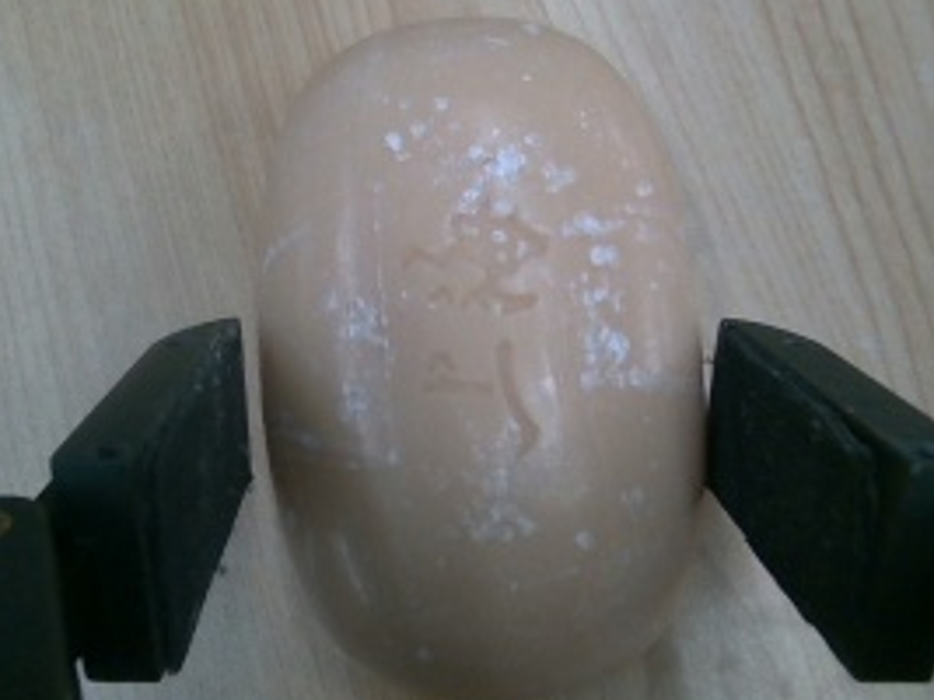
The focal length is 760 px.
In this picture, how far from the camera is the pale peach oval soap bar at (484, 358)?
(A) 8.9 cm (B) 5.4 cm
A
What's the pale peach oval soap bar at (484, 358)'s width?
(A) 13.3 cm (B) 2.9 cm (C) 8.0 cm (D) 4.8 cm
D
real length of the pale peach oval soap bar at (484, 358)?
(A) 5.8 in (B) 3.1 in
B
